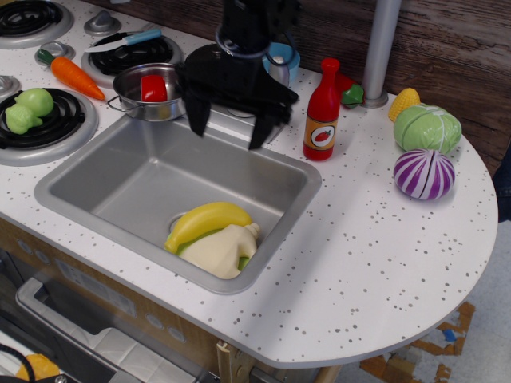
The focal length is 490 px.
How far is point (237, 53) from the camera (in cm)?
34.3
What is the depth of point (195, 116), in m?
0.417
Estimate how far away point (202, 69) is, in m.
0.392
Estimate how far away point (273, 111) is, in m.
0.399
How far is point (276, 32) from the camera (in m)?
0.338
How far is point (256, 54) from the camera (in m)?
0.346
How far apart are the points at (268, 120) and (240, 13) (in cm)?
9.8
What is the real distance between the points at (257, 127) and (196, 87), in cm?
6.0
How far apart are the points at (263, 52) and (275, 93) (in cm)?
4.8
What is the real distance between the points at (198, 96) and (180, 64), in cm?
2.9
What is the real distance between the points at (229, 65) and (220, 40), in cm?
2.2
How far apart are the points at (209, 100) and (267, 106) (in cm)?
5.1
